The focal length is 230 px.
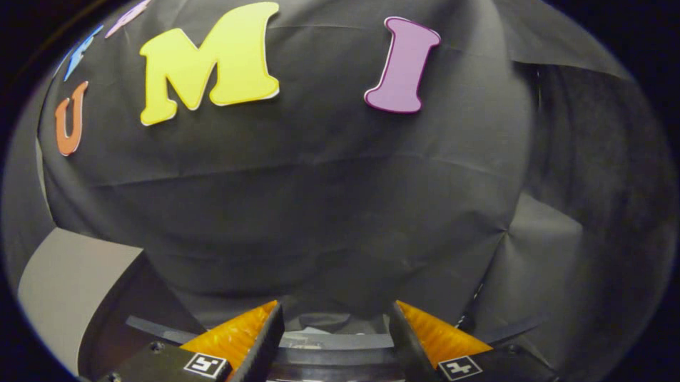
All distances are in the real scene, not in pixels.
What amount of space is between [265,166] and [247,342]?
45.1cm

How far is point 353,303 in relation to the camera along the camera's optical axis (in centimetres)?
66.7

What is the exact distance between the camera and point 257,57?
376 millimetres

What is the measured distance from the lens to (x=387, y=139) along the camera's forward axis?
0.501 m

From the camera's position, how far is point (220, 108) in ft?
1.381

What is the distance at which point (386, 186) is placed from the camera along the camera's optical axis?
54.5cm

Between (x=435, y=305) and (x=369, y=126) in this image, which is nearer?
(x=369, y=126)

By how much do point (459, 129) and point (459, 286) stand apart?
54.7 centimetres

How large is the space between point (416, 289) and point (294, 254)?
393 mm

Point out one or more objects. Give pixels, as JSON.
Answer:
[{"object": "washing machine", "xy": [337, 365]}]

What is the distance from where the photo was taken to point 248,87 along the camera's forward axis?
0.406 meters

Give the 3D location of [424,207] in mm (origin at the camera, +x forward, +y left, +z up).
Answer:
(564, -215, -44)

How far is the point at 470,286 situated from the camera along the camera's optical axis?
2.047 feet

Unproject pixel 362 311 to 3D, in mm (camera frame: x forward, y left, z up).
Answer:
(675, -74, -456)

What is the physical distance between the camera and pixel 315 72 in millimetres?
413

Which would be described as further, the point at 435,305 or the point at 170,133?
the point at 435,305

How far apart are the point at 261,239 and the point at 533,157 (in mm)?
791
